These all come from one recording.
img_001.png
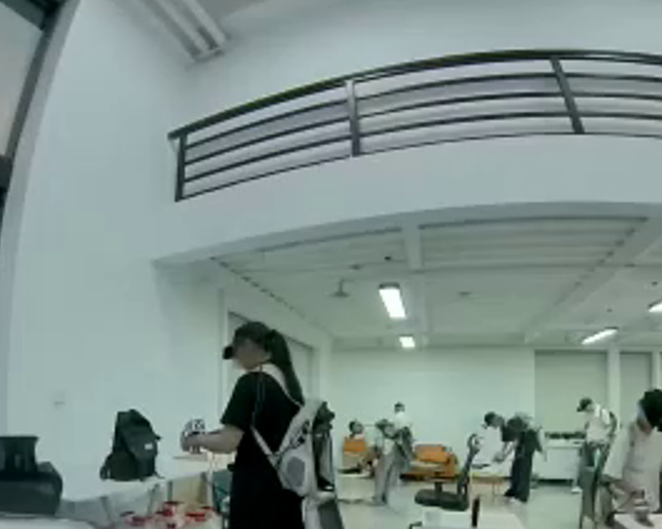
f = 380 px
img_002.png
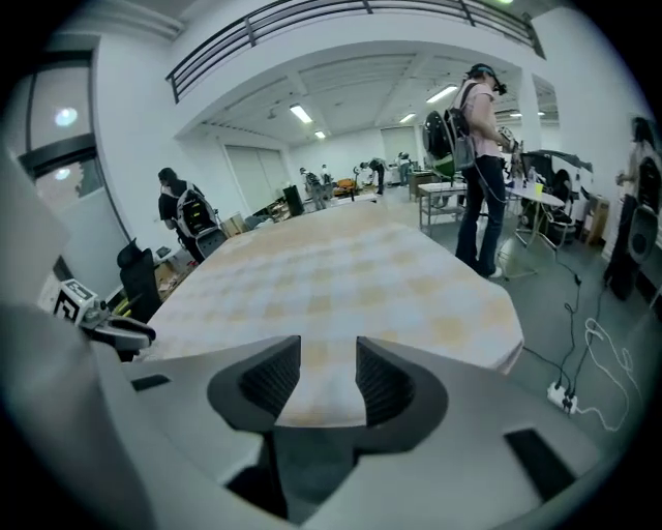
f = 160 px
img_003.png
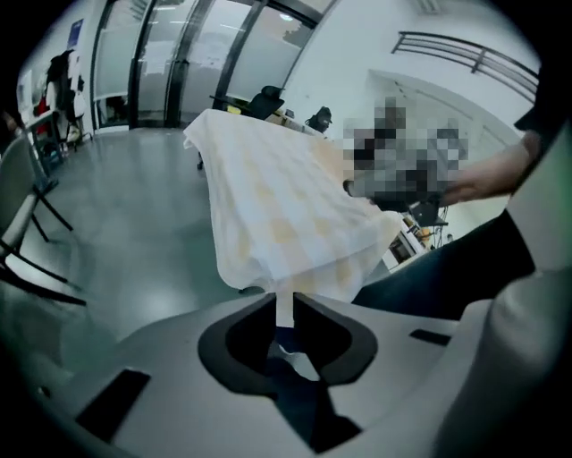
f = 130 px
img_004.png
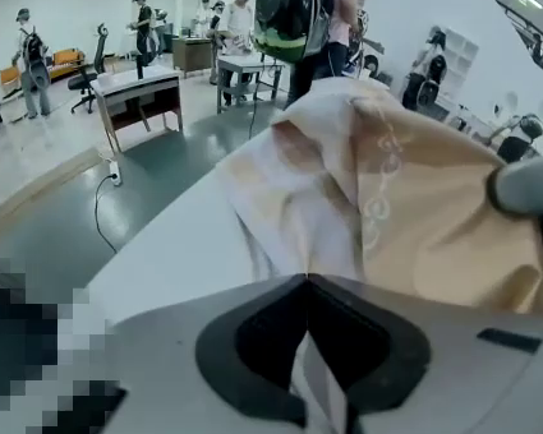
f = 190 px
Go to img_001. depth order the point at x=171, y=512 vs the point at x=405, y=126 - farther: The point at x=405, y=126
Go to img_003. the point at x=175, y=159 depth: 1.21 meters
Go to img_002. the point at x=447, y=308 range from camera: 0.16 meters
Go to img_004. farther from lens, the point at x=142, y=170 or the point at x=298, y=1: The point at x=142, y=170
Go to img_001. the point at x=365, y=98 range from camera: 2.99 meters
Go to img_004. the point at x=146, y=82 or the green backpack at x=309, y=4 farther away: The point at x=146, y=82
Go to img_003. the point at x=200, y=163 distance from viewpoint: 1.24 meters
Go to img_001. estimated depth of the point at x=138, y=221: 2.82 meters
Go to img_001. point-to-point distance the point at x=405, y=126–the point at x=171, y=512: 3.06 meters
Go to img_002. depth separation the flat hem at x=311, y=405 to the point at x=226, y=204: 2.51 meters
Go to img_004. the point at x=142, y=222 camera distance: 0.98 meters
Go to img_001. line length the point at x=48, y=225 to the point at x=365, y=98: 2.37 meters
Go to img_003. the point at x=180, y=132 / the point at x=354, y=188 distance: 2.77 meters
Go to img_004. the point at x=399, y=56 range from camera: 2.28 meters
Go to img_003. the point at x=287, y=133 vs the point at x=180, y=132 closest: The point at x=287, y=133
